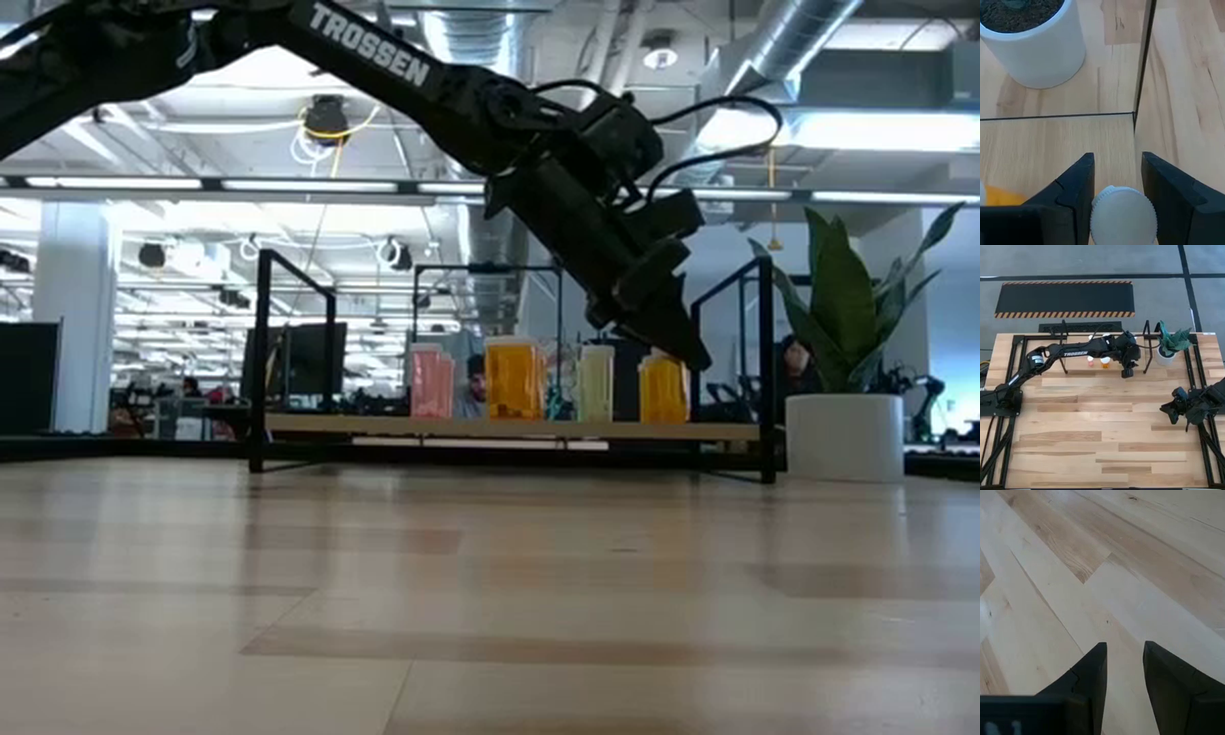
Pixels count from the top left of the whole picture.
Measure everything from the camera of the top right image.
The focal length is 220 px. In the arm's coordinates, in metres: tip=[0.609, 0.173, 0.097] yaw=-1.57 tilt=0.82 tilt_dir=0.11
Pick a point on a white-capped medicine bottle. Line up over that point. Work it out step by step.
White-capped medicine bottle: pixel (1122, 212)
Spot straight below the gripper: (1119, 182)
Offset right in the picture ≈ 0.002 m
Offset up in the picture ≈ -0.025 m
Picture right, in the arm's axes = (cos(yaw), sin(yaw)) = (cos(-1.57), sin(-1.57)) = (0.001, -1.000)
Picture up, in the arm's axes = (-sin(yaw), cos(yaw)) = (1.000, 0.001)
Move = offset right × picture right + offset up × picture up = 0.002 × (0.001, -1.000) + (-0.025) × (1.000, 0.001) = (-0.025, -0.002) m
New position = tip + move = (0.609, 0.173) + (-0.025, -0.002) = (0.584, 0.171) m
Length of the move = √((-0.025)² + (-0.002)²) = 0.025 m
Lined up before the move (within 0.02 m)? 0.025 ≥ 0.02, so no
